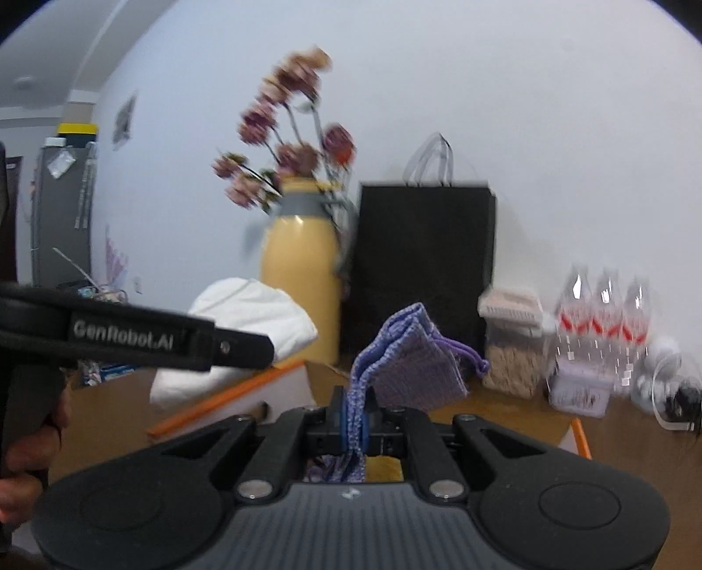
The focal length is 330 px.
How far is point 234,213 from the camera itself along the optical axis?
93.2 centimetres

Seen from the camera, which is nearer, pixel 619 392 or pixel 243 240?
pixel 619 392

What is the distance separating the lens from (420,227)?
528 millimetres

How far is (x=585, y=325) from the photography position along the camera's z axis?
1.478 feet

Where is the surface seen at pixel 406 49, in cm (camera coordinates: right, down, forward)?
(12.3, -60.8, 54.8)

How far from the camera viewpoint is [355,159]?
0.677 m

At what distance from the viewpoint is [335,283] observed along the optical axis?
53.1 cm

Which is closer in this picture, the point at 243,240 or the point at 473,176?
the point at 473,176

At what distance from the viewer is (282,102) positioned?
52.9 cm

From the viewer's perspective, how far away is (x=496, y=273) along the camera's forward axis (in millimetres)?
570

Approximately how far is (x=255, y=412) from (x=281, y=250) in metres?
0.273

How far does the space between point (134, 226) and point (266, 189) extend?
1.226 m

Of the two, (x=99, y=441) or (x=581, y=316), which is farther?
(x=581, y=316)

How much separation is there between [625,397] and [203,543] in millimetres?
664

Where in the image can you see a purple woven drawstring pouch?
(413,355)

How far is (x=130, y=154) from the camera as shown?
1.350m

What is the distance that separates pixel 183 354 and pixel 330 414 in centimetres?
5.7

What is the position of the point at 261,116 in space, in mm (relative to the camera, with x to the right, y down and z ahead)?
(-162, -358, 488)
